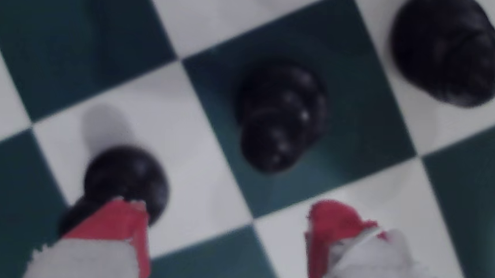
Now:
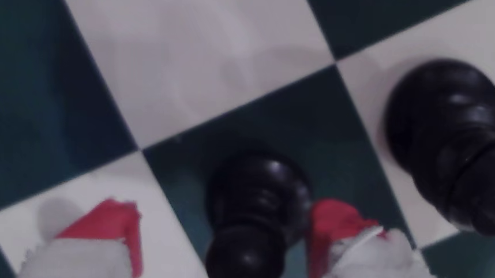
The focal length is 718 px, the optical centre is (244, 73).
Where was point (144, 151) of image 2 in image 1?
[183, 60]
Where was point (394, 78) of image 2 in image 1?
[399, 1]
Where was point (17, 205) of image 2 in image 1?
[63, 111]
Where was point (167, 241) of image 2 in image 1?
[199, 147]
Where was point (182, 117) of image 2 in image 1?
[217, 30]
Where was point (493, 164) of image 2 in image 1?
[479, 45]
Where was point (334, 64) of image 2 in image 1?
out of view
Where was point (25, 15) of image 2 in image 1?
out of view
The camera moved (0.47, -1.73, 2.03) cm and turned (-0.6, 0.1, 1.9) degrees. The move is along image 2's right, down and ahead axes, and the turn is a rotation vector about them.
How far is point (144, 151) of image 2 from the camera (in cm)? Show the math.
In image 1: (183, 60)
Lens distortion: small
Without the rotation = (183, 60) rotated by (0.6, -0.1, -1.9) degrees = (181, 55)
Parallax in y = 55 − 151 = -96 px
Pixels from centre = 55 − 73 = -18 px
Depth = (focal length × move down − pixels from centre × move ahead) ÷ parallax = (718 × (-1.73) − (-18) × 2.03) ÷ (-96) = (-1242.14 − (-36.54)) ÷ (-96) = -1205.6 ÷ (-96) = 12.6 cm
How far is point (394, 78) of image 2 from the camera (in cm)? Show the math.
In image 1: (399, 1)
Lens distortion: small
Without the rotation = (399, 1) rotated by (0.6, -0.1, -1.9) degrees = (395, -12)
Parallax in y = -12 − 78 = -90 px
Pixels from centre = -12 − 73 = -85 px
Depth = (focal length × move down − pixels from centre × move ahead) ÷ parallax = (718 × (-1.73) − (-85) × 2.03) ÷ (-90) = (-1242.14 − (-172.55)) ÷ (-90) = -1069.59 ÷ (-90) = 11.9 cm
